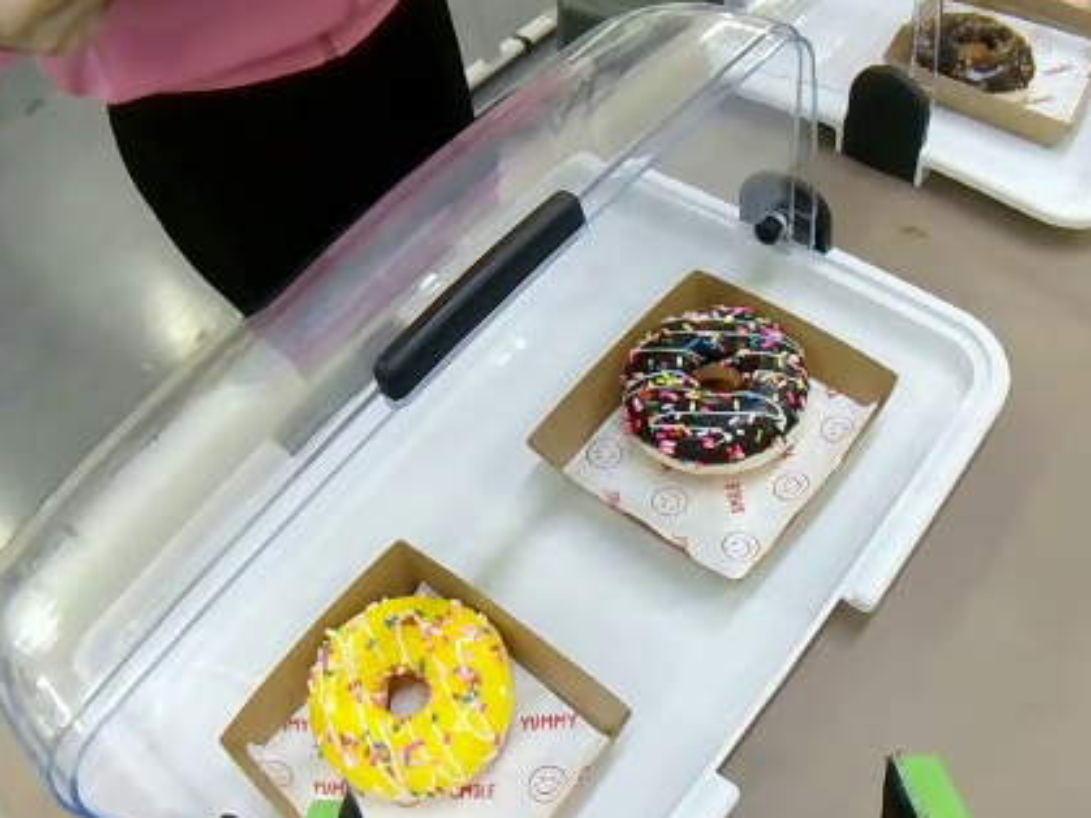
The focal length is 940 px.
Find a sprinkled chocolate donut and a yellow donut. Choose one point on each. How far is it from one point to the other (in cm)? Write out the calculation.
Sprinkled chocolate donut: at (717, 379), depth: about 45.6 cm
Yellow donut: at (433, 639), depth: about 40.8 cm
Gap in the image plane: about 17.8 cm
Depth gap = 45.6 - 40.8 = 4.8 cm
Straight-line distance = sqrt(gap in the image plane^2 + depth gap^2) = sqrt(17.8^2 + 4.8^2) = 18.4 cm
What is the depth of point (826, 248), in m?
0.501
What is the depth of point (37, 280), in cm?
204.7
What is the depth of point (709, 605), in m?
0.434
